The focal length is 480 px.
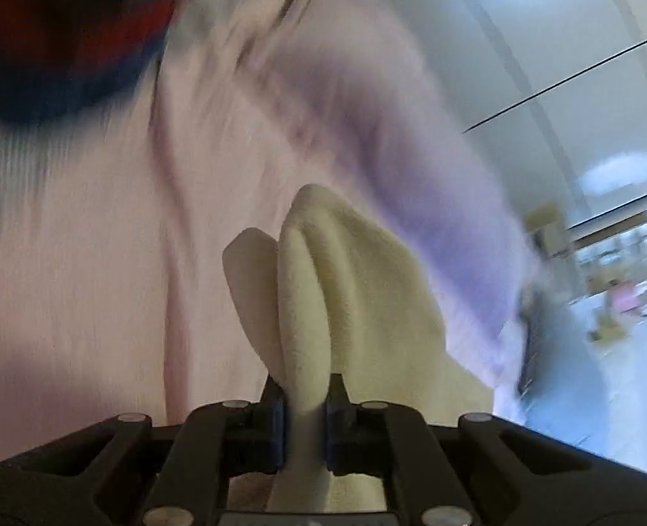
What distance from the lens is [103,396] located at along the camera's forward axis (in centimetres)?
28.6

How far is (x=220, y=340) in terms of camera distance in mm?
406

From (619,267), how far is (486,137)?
0.918 m

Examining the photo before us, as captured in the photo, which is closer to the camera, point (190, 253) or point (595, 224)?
point (190, 253)

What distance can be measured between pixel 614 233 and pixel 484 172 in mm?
1600

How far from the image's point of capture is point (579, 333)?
113.7 cm

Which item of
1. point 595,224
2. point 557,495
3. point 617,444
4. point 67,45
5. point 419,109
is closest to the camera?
point 557,495

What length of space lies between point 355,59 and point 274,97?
135 mm

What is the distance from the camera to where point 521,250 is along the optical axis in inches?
53.26

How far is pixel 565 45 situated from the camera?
5.652 ft

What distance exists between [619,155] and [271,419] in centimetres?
244.9

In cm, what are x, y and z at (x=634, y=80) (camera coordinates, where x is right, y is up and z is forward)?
(142.9, 83.8, 171.5)

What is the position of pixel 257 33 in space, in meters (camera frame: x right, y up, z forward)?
(-0.083, 0.296, 0.558)

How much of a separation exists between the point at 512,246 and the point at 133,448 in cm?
98.4

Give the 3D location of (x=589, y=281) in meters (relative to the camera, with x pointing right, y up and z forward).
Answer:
(1.296, -0.087, 2.049)

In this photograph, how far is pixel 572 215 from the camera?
227.0 centimetres

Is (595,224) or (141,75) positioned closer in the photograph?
(141,75)

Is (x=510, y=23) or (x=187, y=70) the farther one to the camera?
(x=510, y=23)

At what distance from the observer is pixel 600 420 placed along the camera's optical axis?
1.029m

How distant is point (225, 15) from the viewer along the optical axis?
514 mm

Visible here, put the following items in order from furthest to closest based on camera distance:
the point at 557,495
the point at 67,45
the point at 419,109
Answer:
the point at 419,109 > the point at 67,45 > the point at 557,495

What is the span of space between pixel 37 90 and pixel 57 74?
0.065ft

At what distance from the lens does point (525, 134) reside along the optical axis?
205.5 centimetres
